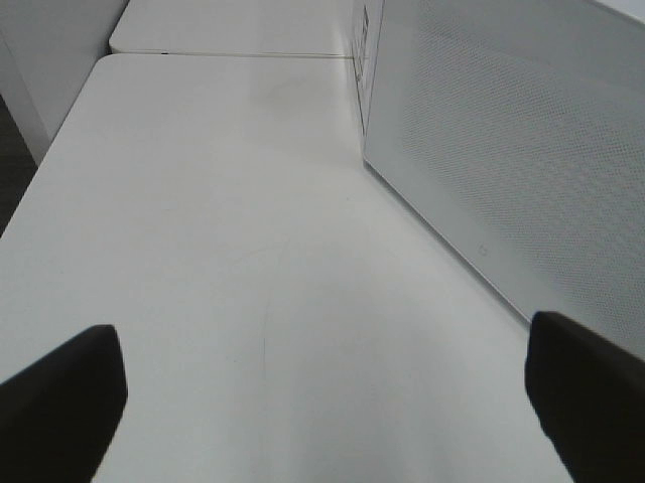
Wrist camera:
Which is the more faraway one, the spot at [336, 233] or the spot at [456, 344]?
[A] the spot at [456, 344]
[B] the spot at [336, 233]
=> B
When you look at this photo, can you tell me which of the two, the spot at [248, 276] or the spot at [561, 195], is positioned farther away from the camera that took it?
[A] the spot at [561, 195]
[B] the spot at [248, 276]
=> B
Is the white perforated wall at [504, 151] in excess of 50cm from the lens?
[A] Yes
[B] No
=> B
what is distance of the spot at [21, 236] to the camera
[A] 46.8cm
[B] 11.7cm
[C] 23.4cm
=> A
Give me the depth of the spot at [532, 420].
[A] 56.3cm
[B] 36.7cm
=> B
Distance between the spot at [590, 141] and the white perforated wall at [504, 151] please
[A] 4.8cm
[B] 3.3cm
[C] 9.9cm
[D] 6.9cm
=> D
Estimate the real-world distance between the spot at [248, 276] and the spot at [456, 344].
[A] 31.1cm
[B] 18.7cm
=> B
